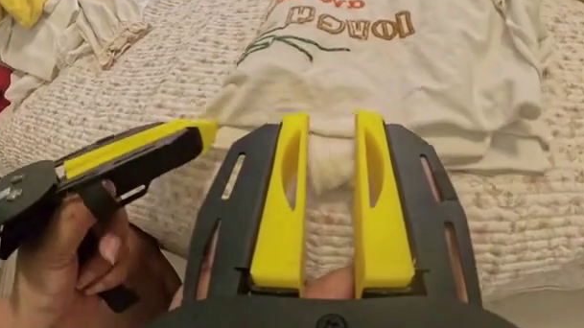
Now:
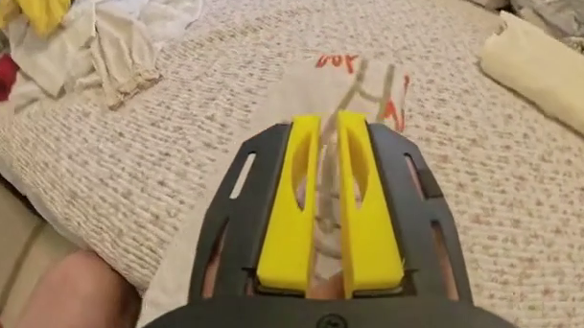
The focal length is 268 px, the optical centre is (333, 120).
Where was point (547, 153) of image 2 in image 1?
[560, 16]
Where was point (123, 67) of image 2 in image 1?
[110, 28]
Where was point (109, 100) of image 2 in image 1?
[101, 61]
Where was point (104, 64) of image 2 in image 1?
[91, 31]
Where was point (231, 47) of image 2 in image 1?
out of view
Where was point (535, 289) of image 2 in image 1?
out of view
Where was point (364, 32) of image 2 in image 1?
out of view
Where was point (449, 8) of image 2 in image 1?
out of view
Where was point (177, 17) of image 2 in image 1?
out of view
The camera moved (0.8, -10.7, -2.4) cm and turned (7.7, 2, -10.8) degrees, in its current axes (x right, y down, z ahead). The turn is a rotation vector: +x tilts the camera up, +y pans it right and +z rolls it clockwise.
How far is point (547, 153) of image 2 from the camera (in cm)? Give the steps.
Match in image 1: (560, 16)
Lens distortion: too large to triangulate
Estimated depth ≈ 37.2 cm
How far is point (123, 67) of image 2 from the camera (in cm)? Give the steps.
Match in image 1: (110, 28)
Lens distortion: too large to triangulate
Estimated depth ≈ 47.0 cm
